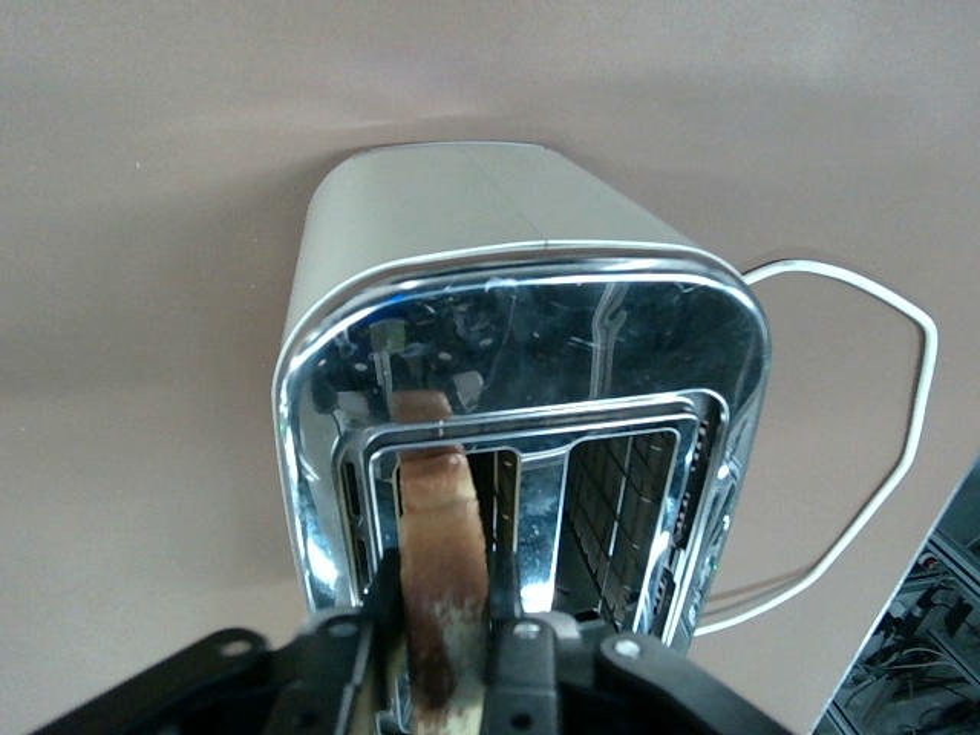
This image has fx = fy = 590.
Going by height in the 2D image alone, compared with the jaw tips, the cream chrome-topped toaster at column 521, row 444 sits higher.
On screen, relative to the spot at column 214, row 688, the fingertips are higher.
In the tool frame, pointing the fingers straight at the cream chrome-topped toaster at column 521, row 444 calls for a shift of 0.019 metres to the right and 0.036 metres up.
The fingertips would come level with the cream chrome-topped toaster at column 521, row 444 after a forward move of 0.016 metres.
